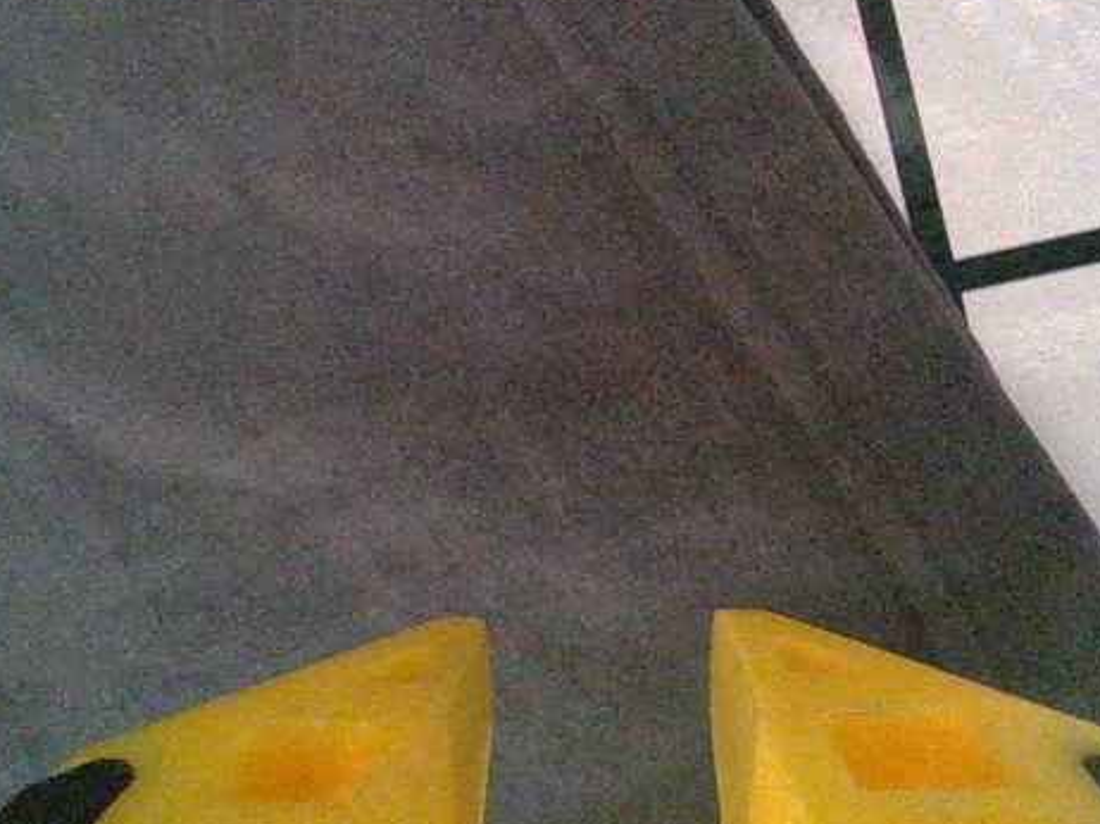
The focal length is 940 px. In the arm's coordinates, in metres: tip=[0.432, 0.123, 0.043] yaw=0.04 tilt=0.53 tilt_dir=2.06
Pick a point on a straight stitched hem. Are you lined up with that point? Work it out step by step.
Straight stitched hem: at (775, 332)
Going straight down, the gripper lands at: (657, 583)
Error right in the picture ≈ 0.016 m
Error up in the picture ≈ 0.032 m
Picture right, in the arm's axes = (cos(yaw), sin(yaw)) = (cos(0.04), sin(0.04)) = (0.999, 0.040)
Picture up, in the arm's axes = (-sin(yaw), cos(yaw)) = (-0.040, 0.999)
Move = error right · picture right + error up · picture up = 0.016 · (0.999, 0.040) + 0.032 · (-0.040, 0.999) = (0.015, 0.033) m
Target = tip + move = (0.432, 0.123) + (0.015, 0.033) = (0.447, 0.156) m
Length of the move = √(0.015² + 0.033²) = 0.036 m
Lined up (within 0.02 m)? 0.036 ≥ 0.02, so no
